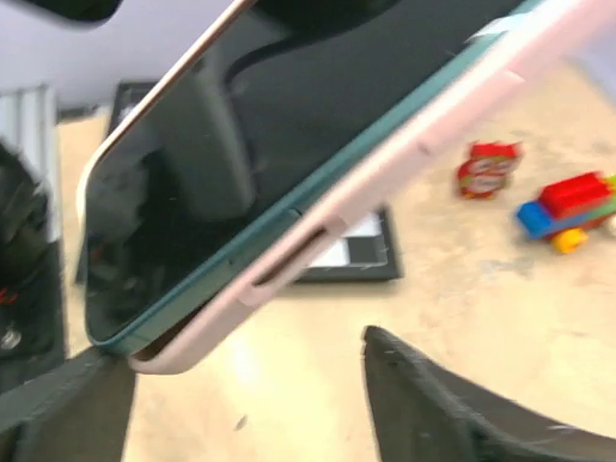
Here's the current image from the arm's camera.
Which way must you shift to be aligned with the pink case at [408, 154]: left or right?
right
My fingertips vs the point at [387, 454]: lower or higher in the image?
higher
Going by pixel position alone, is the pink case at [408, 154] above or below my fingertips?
above
